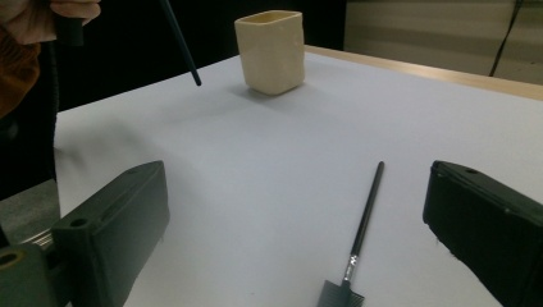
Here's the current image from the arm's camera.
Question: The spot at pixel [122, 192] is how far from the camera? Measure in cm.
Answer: 6.2 cm

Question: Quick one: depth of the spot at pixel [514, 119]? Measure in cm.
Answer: 30.6 cm

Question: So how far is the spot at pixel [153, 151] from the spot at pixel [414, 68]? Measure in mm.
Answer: 475 mm

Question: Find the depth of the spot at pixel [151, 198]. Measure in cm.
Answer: 7.1 cm

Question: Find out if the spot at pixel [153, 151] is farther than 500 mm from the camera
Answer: no

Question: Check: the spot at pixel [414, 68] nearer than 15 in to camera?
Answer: no

